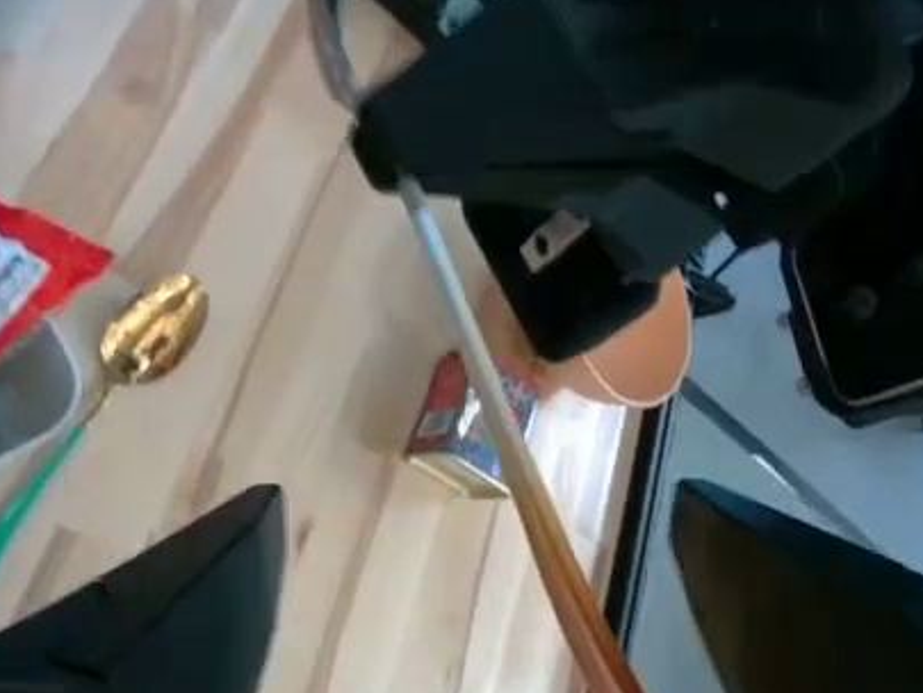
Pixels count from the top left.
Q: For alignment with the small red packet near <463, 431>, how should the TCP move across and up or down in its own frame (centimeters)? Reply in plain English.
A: Aligning the claw with the small red packet near <463, 431> in the gripper's own frame takes 1.3 centimeters right and 12.9 centimeters down.
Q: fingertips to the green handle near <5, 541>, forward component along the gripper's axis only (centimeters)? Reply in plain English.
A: Depth-wise, along the approach, the green handle near <5, 541> lies in front of the fingers by 20.0 centimeters.
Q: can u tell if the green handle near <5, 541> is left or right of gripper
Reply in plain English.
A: To grasp the green handle near <5, 541>, the jaws have to slide left.
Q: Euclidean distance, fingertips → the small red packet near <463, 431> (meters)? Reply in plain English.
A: The separation between the fingertips and the small red packet near <463, 431> measures 0.357 meters.
